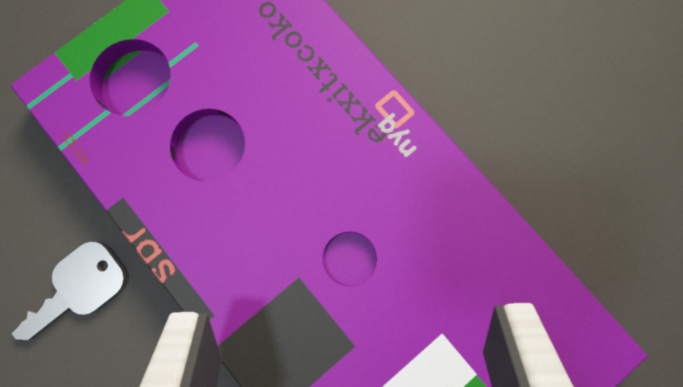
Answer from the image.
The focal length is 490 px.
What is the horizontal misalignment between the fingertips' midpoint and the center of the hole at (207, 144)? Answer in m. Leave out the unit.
0.075

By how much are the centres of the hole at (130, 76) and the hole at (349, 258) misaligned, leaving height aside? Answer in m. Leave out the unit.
0.097

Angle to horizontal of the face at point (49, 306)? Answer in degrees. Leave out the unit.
0

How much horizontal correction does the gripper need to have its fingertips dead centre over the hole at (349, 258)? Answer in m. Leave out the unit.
0.020

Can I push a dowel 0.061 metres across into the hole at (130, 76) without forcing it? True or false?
false

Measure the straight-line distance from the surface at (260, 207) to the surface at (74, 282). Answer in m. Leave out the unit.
0.070

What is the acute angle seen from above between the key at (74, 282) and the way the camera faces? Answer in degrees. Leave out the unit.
53

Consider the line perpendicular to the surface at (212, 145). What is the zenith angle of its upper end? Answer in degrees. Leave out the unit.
0

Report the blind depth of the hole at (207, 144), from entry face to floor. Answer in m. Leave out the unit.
0.007

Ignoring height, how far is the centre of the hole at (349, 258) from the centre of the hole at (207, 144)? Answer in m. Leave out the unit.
0.061

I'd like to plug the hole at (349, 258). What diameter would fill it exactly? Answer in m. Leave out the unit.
0.018

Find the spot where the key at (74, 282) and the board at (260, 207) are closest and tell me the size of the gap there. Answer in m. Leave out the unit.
0.011

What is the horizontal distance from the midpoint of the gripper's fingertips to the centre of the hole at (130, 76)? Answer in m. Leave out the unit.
0.111

